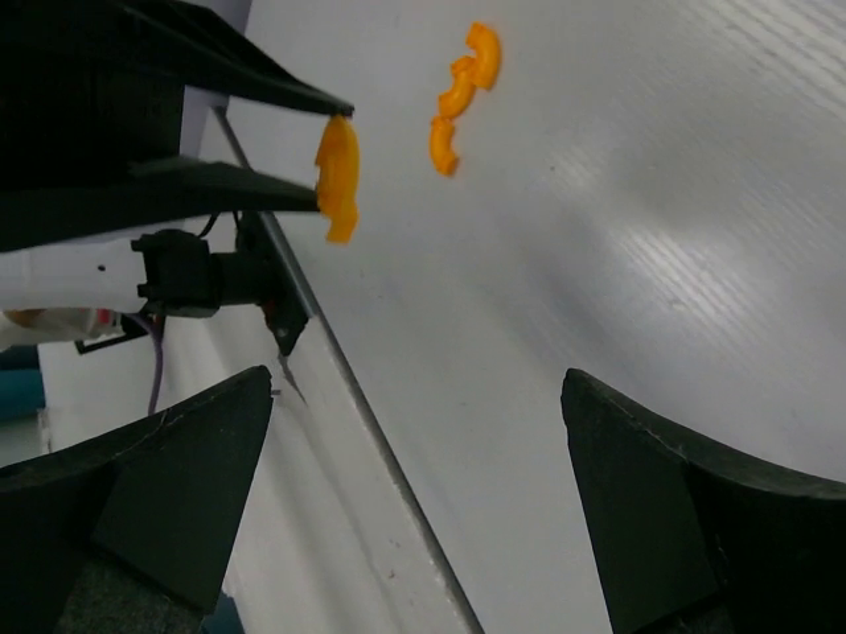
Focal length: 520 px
- The curved orange lego near (x=336, y=159), length end to end?
- approximately 50 mm
